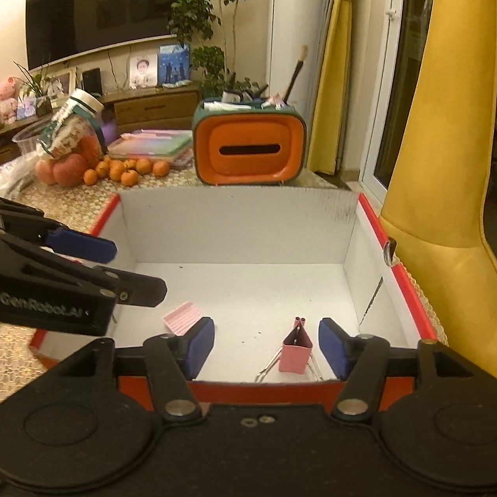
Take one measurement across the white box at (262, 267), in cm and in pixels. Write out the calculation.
Physical size ≈ 18.2 cm
Edges: (259, 187), (266, 362)
Apparent size = √((266 - 259)² + (362 - 187)²) = 175 px
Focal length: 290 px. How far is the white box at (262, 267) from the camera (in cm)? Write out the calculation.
Distance = focal length · physical size / apparent size = 290 · 18.2 / 175 = 30.2 cm
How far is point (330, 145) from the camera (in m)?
1.540
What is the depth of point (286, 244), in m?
0.355
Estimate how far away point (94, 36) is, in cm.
124.7
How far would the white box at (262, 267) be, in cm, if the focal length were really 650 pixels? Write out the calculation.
Distance = focal length · physical size / apparent size = 650 · 18.2 / 175 = 67.6 cm
